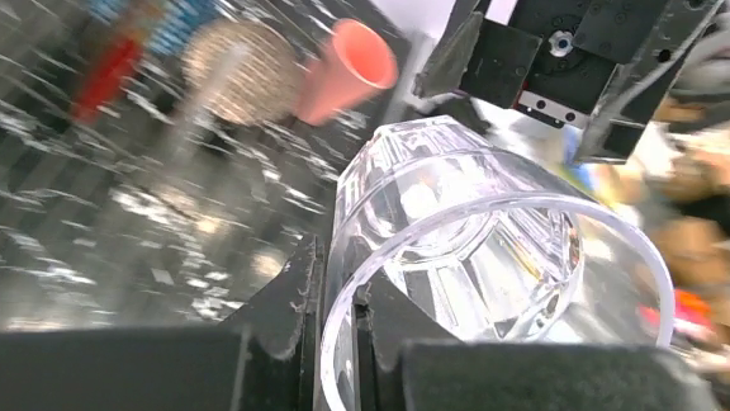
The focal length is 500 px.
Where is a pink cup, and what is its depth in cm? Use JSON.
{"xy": [333, 90], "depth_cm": 58.7}
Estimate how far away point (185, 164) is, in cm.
52.0
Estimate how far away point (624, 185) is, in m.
1.298
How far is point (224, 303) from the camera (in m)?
0.493
